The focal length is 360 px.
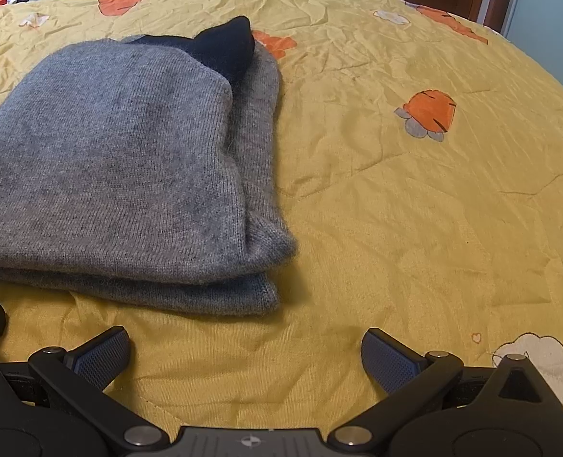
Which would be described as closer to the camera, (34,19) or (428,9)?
(34,19)

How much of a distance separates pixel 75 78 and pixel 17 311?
0.16m

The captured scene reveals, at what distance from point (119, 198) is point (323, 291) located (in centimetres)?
10.7

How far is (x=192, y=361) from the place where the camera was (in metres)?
0.13

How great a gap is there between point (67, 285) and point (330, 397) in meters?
0.13

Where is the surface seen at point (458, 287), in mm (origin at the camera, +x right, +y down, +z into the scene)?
(93, 29, 169)

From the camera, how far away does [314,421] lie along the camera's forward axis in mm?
126

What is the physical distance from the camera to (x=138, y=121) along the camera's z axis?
17.5cm

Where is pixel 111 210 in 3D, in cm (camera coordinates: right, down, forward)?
(-7.9, -0.9, 15.5)

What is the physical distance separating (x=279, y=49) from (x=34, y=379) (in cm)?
36.0

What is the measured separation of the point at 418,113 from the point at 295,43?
0.542ft

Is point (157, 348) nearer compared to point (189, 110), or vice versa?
point (157, 348)

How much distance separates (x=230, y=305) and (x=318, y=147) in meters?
0.13

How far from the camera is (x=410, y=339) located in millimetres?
151

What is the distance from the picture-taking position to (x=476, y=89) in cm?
33.8

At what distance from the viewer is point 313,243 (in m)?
0.18

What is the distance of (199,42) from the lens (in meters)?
0.24

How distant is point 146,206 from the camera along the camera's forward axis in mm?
160

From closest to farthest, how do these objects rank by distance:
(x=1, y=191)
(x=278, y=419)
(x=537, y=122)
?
(x=278, y=419), (x=1, y=191), (x=537, y=122)

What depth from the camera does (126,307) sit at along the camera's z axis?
0.479ft

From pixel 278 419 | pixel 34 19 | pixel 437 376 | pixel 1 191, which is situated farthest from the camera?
pixel 34 19

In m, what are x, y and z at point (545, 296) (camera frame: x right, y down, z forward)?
(0.160, 0.038, 0.169)
